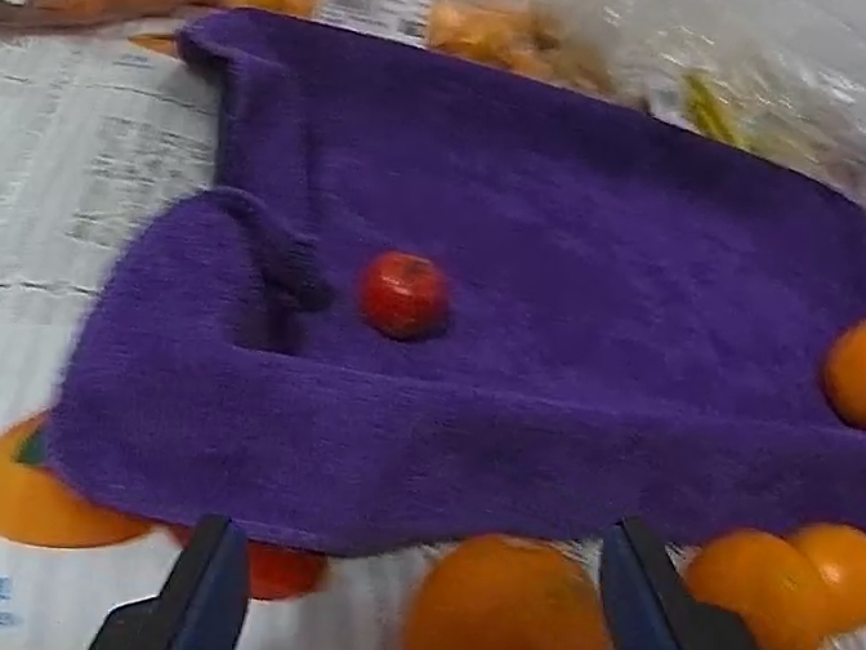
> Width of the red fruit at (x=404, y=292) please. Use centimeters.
2.5 cm
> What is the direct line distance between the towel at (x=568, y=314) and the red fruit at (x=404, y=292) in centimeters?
7.4 cm
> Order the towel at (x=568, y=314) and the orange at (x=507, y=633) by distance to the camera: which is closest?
the orange
